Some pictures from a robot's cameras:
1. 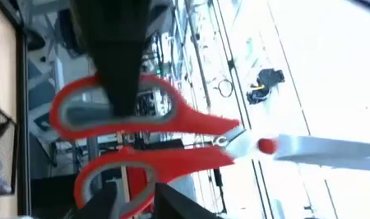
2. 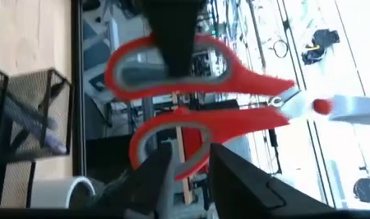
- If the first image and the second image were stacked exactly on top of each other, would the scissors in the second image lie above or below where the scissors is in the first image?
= above
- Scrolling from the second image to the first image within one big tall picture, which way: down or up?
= up
